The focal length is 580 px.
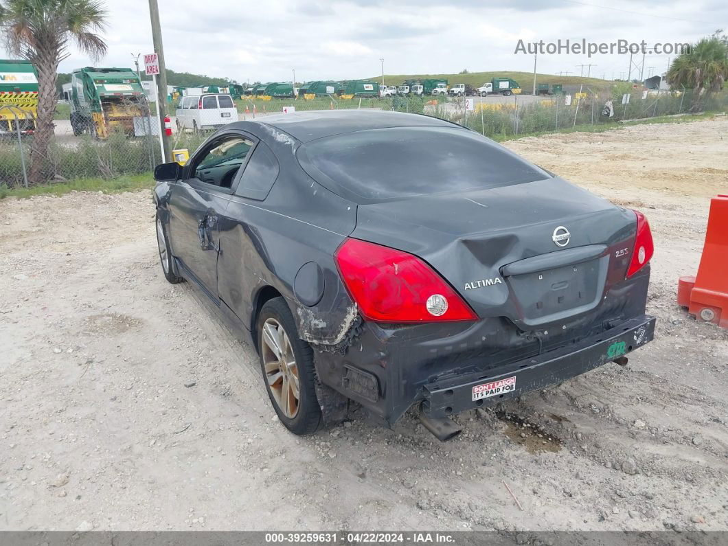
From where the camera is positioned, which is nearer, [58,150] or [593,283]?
[593,283]

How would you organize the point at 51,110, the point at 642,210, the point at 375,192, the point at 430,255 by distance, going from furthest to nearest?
the point at 51,110 → the point at 642,210 → the point at 375,192 → the point at 430,255

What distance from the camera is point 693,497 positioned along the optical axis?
2.72 metres

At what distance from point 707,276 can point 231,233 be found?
3.78 meters

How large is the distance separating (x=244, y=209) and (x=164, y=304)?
7.97 feet

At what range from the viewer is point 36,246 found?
8.12 meters

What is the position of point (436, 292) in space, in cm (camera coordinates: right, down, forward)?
(31, 8, 245)

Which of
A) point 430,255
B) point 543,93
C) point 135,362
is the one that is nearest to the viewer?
point 430,255

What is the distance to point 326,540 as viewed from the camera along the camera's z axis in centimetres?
257

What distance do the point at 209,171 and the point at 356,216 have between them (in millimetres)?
2512

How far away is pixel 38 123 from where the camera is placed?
12.3 metres

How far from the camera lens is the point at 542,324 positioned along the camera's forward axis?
8.73 ft

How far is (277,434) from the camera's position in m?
3.38

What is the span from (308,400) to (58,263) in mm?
5428

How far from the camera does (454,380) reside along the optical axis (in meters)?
2.55

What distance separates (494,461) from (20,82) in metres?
25.9

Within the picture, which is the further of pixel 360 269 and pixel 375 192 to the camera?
pixel 375 192

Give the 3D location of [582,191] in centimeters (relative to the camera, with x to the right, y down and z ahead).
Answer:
(125, -47, 330)

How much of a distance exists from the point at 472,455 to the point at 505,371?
0.73 metres

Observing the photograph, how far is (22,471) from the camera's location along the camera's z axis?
3129mm

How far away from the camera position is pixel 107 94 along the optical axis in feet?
80.2

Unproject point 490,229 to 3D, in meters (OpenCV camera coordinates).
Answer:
(0.57, -0.20, 2.63)

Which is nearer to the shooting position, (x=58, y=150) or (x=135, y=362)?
(x=135, y=362)
